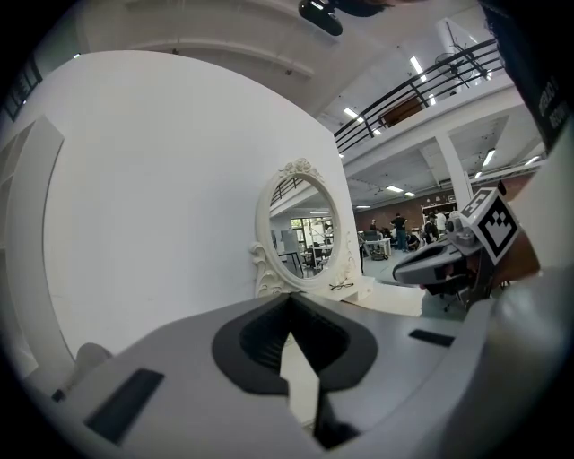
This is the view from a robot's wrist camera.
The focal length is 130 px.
### Of the two, the spot at pixel (331, 263) and the spot at pixel (167, 220), which is closest to the camera? Use a full sentence.
In the depth comparison of the spot at pixel (331, 263) and the spot at pixel (167, 220), the closer one is the spot at pixel (167, 220).

### What distance separates the spot at pixel (190, 292) from the camera? Use a full sentence.
From where the picture was taken, the spot at pixel (190, 292) is about 17.2 inches away.

### farther from camera: the spot at pixel (342, 175) or the spot at pixel (372, 231)? Use a full sentence.
Between the spot at pixel (342, 175) and the spot at pixel (372, 231), the more distant from the lens is the spot at pixel (372, 231).

### Out of the spot at pixel (281, 164) and the spot at pixel (185, 286), which one is the farther away? Use a full sentence.
Seen from the camera, of the spot at pixel (281, 164) and the spot at pixel (185, 286) the further one is the spot at pixel (281, 164).

